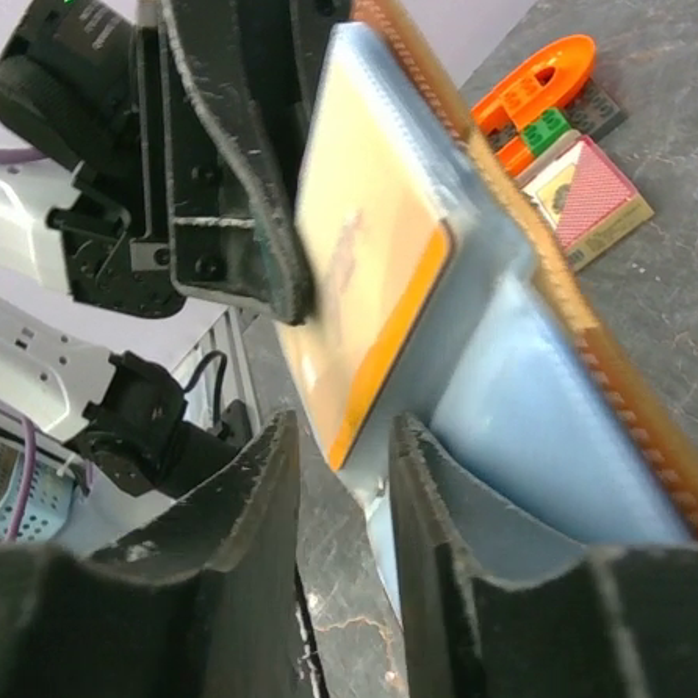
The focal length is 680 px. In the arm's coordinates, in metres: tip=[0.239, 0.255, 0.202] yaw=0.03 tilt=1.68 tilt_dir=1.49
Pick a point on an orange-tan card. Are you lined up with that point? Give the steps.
Orange-tan card: at (373, 282)
Spot straight below the gripper: (352, 427)
Error right in the picture ≈ 0.025 m
Error up in the picture ≈ 0.010 m
Picture right, in the arm's axes = (cos(yaw), sin(yaw)) = (cos(0.03), sin(0.03)) = (1.000, 0.030)
Picture up, in the arm's axes = (-sin(yaw), cos(yaw)) = (-0.030, 1.000)
Move = error right × picture right + error up × picture up = 0.025 × (1.000, 0.030) + 0.010 × (-0.030, 1.000) = (0.025, 0.011) m
Goal = tip + move = (0.239, 0.255) + (0.025, 0.011) = (0.264, 0.266) m
Distance to move = √(0.025² + 0.011²) = 0.027 m
Lined up (within 0.02 m)? 0.027 ≥ 0.02, so no
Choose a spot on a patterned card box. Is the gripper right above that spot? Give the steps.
Patterned card box: at (587, 196)
Spot straight below the gripper: (352, 427)
Error right in the picture ≈ 0.039 m
Error up in the picture ≈ 0.276 m
Picture right, in the arm's axes = (cos(yaw), sin(yaw)) = (cos(0.03), sin(0.03)) = (1.000, 0.030)
Picture up, in the arm's axes = (-sin(yaw), cos(yaw)) = (-0.030, 1.000)
Move = error right × picture right + error up × picture up = 0.039 × (1.000, 0.030) + 0.276 × (-0.030, 1.000) = (0.031, 0.277) m
Goal = tip + move = (0.239, 0.255) + (0.031, 0.277) = (0.270, 0.532) m
Distance to move = √(0.031² + 0.277²) = 0.279 m
Lined up (within 0.02 m)? 0.279 ≥ 0.02, so no
